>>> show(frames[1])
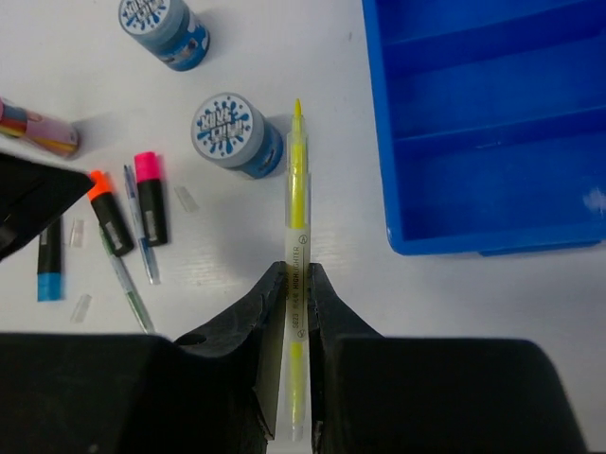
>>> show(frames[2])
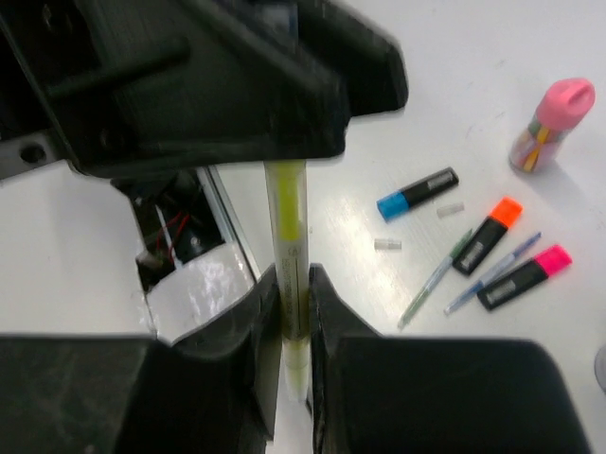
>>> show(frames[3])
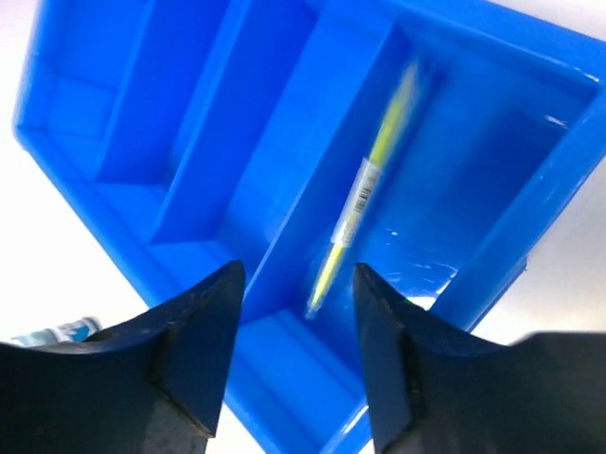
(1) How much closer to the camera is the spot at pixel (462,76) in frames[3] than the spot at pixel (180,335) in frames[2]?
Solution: 29 cm
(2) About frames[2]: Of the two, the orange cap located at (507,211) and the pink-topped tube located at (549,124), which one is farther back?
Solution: the orange cap
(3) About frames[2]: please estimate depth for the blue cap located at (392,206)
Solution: approx. 46 cm
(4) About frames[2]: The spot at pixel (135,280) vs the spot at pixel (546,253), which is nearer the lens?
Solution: the spot at pixel (546,253)
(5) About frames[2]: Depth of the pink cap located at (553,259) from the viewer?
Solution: approx. 40 cm
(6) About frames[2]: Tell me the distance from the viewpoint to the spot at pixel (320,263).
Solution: approx. 47 cm
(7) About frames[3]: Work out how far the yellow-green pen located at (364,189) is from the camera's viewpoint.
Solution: approx. 21 cm
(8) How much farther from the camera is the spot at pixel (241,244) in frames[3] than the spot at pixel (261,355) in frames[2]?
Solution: 22 cm
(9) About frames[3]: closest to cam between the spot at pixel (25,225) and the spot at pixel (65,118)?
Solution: the spot at pixel (65,118)
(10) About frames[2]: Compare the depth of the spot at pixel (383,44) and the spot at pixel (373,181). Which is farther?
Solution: the spot at pixel (373,181)
